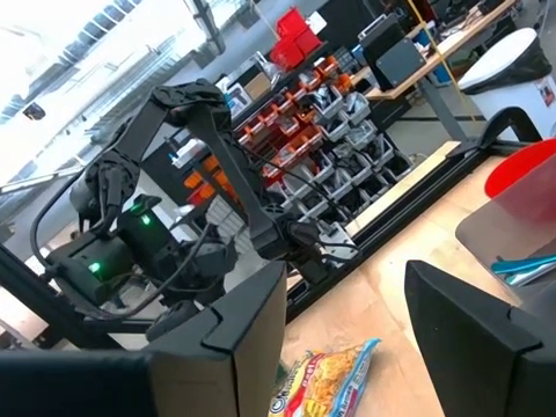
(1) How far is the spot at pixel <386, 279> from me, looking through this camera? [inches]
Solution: I'd say 21.6 inches.
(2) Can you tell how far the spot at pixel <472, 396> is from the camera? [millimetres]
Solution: Approximately 68 millimetres.
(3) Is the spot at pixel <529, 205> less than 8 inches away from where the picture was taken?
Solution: No.
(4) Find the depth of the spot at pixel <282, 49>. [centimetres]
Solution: Its depth is about 213.4 centimetres.
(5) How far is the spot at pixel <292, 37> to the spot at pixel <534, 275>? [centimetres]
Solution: Straight line: 203.6 centimetres.
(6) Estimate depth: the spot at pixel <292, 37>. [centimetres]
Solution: About 210.1 centimetres.
